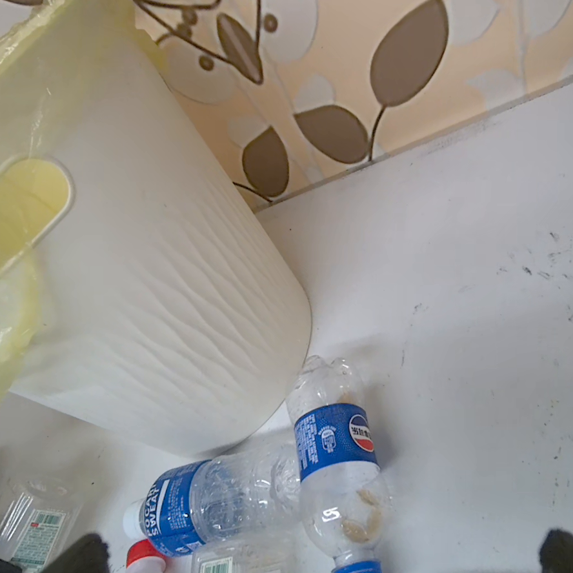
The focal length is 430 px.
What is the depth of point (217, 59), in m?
0.488
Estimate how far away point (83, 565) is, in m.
0.091
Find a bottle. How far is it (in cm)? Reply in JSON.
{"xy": [346, 502], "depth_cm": 28.3}
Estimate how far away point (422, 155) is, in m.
0.500
